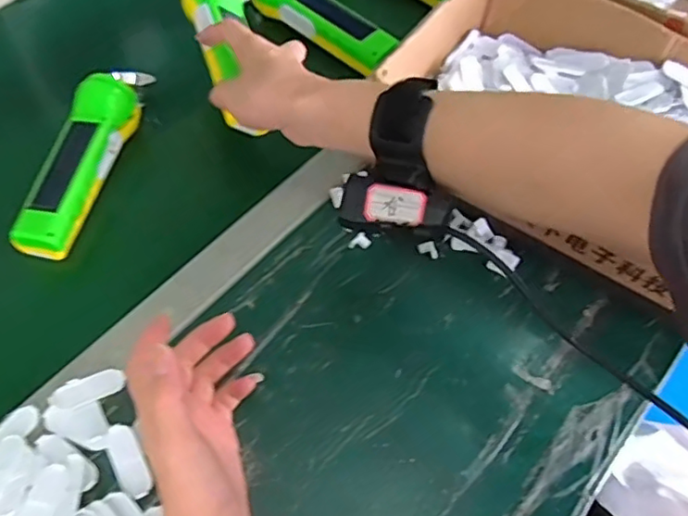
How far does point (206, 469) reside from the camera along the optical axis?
0.305m

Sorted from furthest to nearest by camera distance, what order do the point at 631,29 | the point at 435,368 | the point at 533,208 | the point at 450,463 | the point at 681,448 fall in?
the point at 681,448
the point at 631,29
the point at 435,368
the point at 450,463
the point at 533,208

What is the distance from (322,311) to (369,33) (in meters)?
0.307

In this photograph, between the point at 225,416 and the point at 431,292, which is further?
the point at 431,292

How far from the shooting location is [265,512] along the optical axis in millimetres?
363

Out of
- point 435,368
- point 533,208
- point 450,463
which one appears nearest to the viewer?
point 533,208

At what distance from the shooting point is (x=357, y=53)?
2.024ft

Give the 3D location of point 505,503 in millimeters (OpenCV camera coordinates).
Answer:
(107, 163, 383)

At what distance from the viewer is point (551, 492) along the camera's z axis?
15.38 inches

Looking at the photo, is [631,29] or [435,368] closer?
[435,368]

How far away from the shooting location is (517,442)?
40.9 cm

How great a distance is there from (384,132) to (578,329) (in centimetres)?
22.8

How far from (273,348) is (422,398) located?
115 mm

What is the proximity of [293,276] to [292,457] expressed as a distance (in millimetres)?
148

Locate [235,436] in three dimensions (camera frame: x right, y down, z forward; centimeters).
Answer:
(-7.2, 11.9, 38.1)

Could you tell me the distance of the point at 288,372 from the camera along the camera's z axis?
1.399 feet

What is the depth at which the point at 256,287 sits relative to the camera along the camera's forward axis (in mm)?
469

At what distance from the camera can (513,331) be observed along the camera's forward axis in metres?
0.466

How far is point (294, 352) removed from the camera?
0.437 m

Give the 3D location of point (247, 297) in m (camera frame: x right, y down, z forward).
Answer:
(-0.076, 0.033, 0.462)

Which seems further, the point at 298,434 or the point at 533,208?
the point at 298,434

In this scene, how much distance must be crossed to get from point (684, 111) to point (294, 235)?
0.345 m

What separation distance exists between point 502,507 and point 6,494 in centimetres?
31.8
